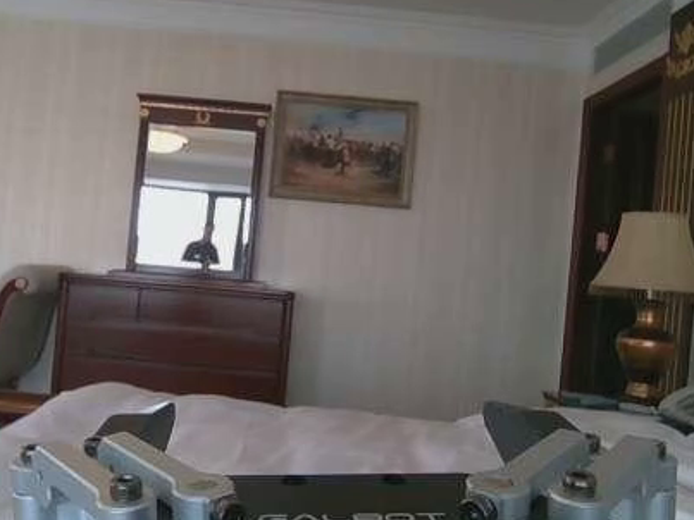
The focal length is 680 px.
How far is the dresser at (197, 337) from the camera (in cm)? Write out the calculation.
Real size ≈ 111.9 cm
Opposite edges: (57, 330), (289, 342)
Size in pixels = √((289 - 57)² + (342 - 330)²) = 232 px
Distance = focal length · real size / size in pixels = 680 · 111.9 / 232 = 328.0 cm
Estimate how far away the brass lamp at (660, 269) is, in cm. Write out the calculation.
Real size ≈ 57.0 cm
Opposite edges: (620, 358), (685, 217)
Size in pixels = √((685 - 620)² + (358 - 217)²) = 155 px
Distance = focal length · real size / size in pixels = 680 · 57.0 / 155 = 250.1 cm
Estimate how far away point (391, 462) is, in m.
1.352
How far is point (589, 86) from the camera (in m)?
3.763
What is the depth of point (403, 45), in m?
3.803
